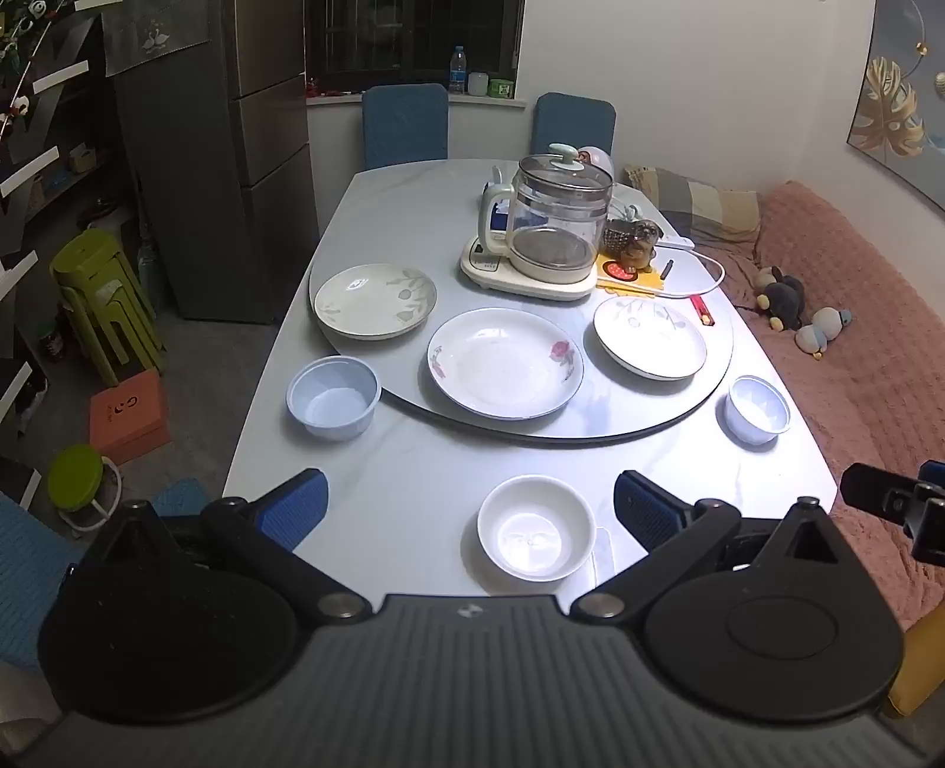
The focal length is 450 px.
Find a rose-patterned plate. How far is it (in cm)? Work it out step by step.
Location: (505, 362)
Edge pixels: (428, 350), (582, 379)
Apparent size = sqrt((582 - 428)^2 + (379 - 350)^2) = 157 px
True size ≈ 20.2 cm
Depth = focal length * true size / apparent size = 450 * 20.2 / 157 = 57.9 cm
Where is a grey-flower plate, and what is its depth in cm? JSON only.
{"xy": [650, 337], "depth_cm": 68.2}
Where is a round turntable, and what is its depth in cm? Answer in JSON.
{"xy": [650, 414], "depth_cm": 56.7}
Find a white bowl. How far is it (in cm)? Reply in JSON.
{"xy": [536, 527], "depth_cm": 46.0}
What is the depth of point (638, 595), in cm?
6.3
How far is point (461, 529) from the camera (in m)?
0.461
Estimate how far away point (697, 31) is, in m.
1.331
